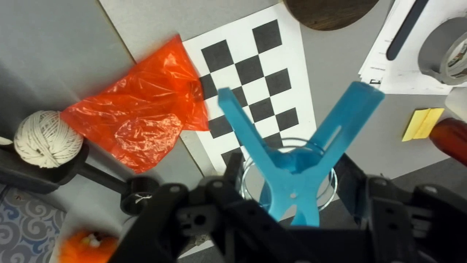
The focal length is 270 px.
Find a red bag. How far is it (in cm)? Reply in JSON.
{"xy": [132, 119], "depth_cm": 40.5}
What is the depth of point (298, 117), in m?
0.498
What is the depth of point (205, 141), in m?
0.485
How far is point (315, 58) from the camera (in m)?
0.437
